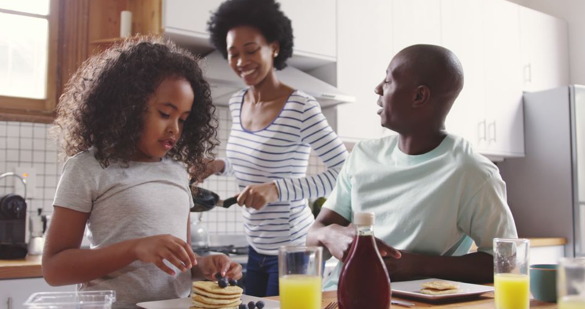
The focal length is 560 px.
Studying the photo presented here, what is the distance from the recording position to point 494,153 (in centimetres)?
387

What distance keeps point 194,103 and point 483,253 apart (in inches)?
32.1

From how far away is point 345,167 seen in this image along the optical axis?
5.52 ft

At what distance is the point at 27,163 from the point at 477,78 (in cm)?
283

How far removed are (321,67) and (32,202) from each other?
1.70 m

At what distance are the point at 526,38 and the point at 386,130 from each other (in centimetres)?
161

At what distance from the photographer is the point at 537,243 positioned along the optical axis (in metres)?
3.56

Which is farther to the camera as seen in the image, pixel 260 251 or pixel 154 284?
pixel 260 251

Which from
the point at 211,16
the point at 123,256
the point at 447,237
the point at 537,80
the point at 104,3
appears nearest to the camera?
the point at 123,256

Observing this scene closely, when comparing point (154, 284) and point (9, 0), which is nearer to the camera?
point (154, 284)

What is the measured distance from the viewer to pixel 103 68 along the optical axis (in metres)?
1.36

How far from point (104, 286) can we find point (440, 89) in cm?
98

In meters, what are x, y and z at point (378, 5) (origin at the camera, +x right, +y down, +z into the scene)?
(0.52, -0.90, 3.39)

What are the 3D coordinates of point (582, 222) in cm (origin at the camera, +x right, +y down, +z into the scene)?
(191, 45, 366)

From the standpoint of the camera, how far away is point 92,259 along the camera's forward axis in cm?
107

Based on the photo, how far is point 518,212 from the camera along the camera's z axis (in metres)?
4.04

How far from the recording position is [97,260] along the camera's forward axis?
3.49ft

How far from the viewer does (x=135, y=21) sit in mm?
2930

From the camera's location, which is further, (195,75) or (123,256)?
(195,75)

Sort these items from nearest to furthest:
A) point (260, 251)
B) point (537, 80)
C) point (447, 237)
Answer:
point (447, 237), point (260, 251), point (537, 80)

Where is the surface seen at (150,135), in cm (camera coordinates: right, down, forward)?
(-32, -4, 127)

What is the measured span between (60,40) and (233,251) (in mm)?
1367

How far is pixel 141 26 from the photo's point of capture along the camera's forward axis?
9.37 ft
